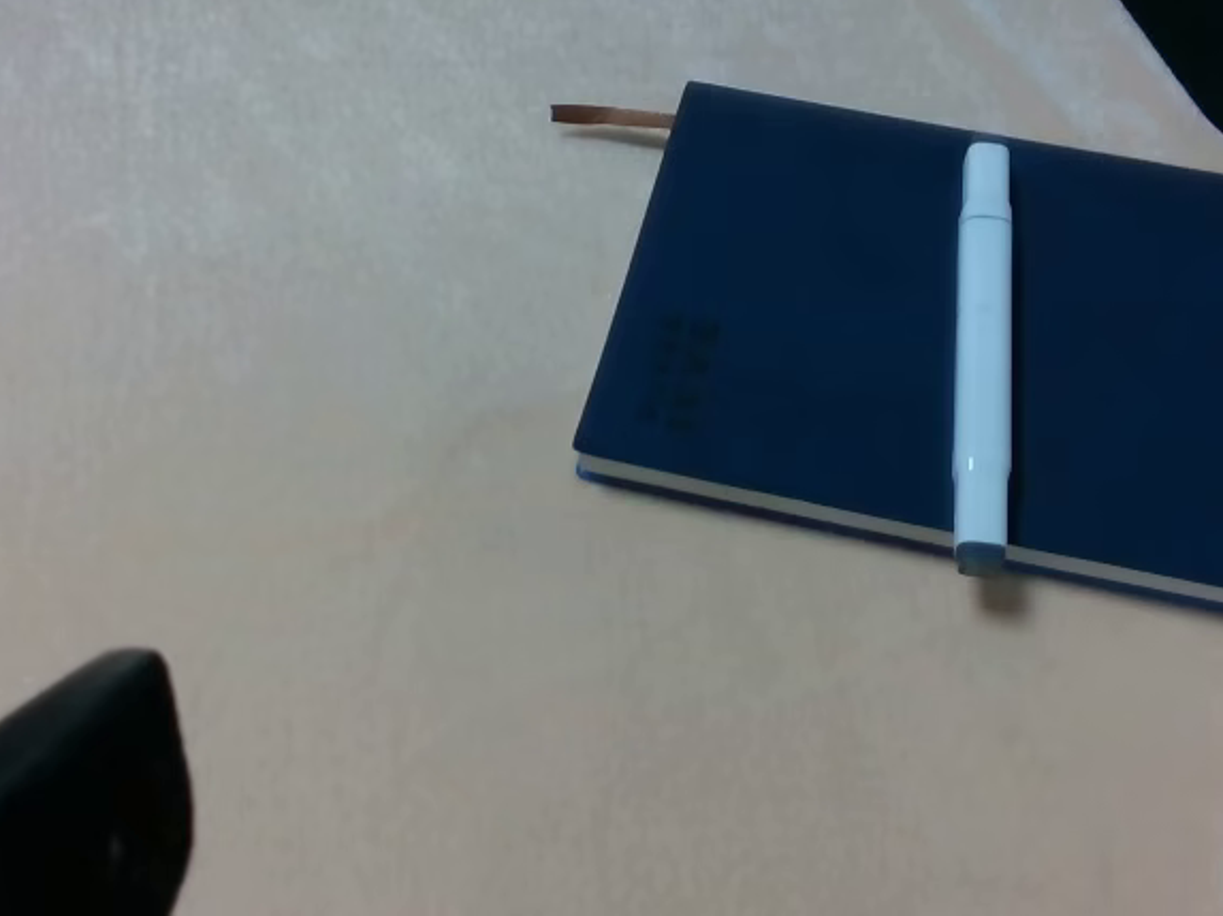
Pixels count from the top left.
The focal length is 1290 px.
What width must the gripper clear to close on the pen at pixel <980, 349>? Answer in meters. 0.016 m.
